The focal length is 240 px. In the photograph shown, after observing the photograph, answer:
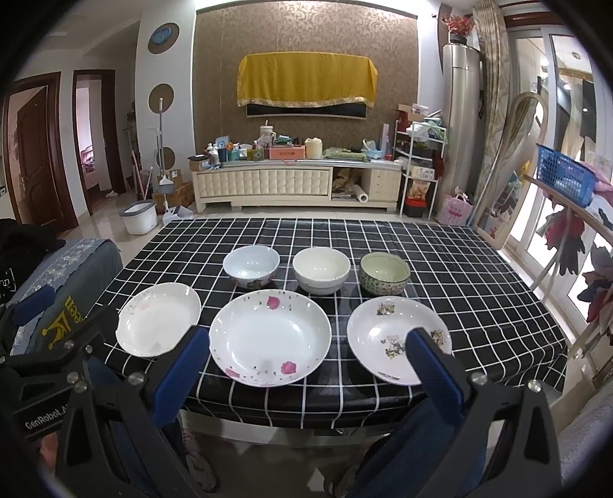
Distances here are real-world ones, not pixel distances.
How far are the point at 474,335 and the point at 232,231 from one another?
26.09 inches

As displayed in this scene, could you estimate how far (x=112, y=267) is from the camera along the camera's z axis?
64.9 cm

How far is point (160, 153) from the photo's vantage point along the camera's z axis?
4.569 feet

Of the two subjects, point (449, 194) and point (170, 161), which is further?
point (170, 161)

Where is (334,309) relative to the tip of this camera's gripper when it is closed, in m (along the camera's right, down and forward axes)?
(0.049, 0.053, 0.286)

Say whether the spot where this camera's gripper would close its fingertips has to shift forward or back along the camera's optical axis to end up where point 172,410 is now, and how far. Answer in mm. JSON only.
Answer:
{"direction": "back", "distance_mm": 62}

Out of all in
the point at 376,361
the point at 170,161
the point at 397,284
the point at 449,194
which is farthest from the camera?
the point at 170,161

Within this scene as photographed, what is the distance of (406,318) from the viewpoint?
0.380 m

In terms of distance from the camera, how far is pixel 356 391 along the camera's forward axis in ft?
0.916

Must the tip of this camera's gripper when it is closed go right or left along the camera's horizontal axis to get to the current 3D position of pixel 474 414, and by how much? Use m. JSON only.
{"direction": "right", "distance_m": 0.052}

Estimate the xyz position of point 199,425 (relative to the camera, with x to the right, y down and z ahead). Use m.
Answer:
(-0.291, 0.446, 0.469)

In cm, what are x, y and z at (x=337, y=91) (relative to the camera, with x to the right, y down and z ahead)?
(25.6, -140.1, 156.7)

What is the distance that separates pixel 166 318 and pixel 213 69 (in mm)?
2182

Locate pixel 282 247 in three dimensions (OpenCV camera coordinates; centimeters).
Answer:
(-6.1, -3.3, 59.1)

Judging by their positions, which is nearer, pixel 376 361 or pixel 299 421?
pixel 299 421

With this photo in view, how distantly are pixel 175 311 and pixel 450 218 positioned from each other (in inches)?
79.76

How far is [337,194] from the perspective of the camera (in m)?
1.906

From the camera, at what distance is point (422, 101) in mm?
1609

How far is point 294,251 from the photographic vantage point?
0.572m

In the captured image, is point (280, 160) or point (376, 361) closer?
point (376, 361)

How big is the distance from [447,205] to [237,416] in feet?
6.657

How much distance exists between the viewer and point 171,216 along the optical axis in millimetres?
1601

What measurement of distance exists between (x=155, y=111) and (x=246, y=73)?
96.7cm

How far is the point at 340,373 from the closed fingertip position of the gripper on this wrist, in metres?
0.222

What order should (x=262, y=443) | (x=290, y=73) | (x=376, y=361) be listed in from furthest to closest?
1. (x=290, y=73)
2. (x=262, y=443)
3. (x=376, y=361)

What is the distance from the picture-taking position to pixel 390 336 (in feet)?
1.158

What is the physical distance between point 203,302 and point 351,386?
308mm
